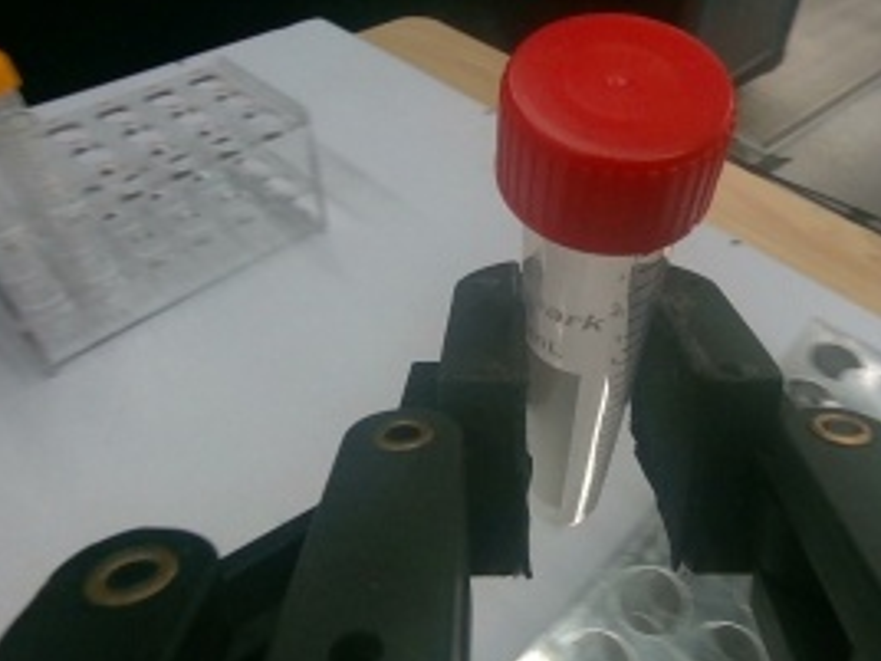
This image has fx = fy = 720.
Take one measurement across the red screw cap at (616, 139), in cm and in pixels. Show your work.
True span ≈ 2.0 cm
Edge pixels: (616, 14), (616, 251)
Apparent span = 251 − 14 = 237 px
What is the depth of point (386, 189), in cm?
42.8
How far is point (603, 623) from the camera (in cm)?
18.2
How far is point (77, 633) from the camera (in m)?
0.052
